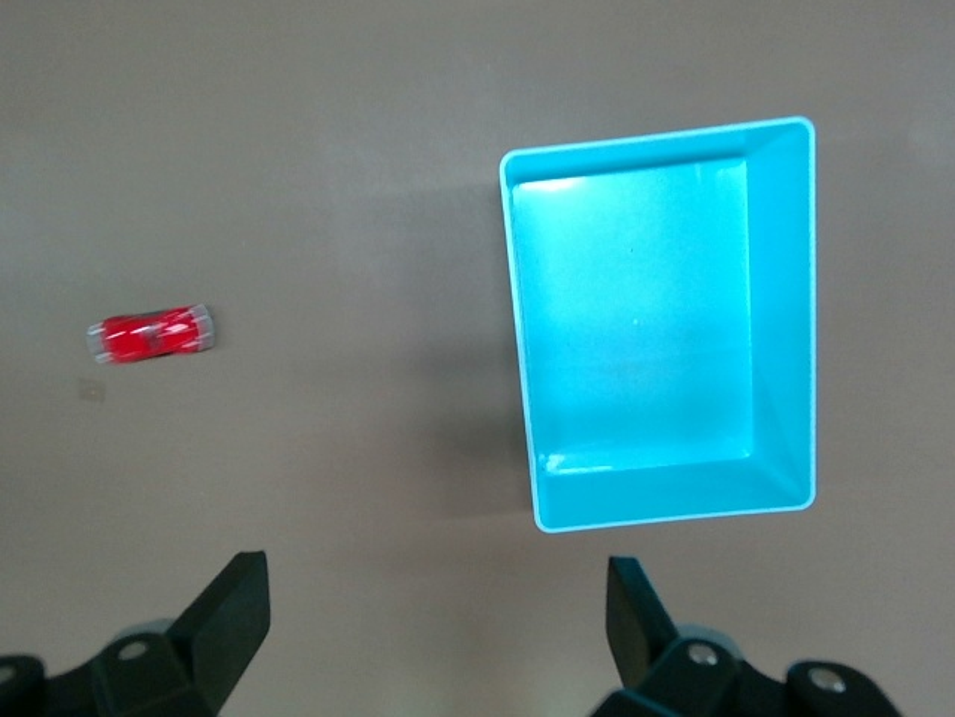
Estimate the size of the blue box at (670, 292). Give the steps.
True span ≈ 31.7 cm
Opposite edges: (655, 136), (693, 518)
Span in pixels = √((693 − 655)² + (518 − 136)²) = 384 px
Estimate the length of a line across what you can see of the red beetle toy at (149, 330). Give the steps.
True span ≈ 4.1 cm
Opposite edges: (147, 315), (153, 356)
Span in pixels = √((153 − 147)² + (356 − 315)²) = 41 px
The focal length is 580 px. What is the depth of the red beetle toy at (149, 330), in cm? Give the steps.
Depth = focal length × true span / span in pixels = 580 × 4.1 / 41 = 58.0 cm
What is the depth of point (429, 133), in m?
0.540
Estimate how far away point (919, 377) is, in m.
0.566
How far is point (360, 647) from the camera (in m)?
0.648
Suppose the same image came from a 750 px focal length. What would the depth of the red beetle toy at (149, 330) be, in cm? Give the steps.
Depth = focal length × true span / span in pixels = 750 × 4.1 / 41 = 75.0 cm
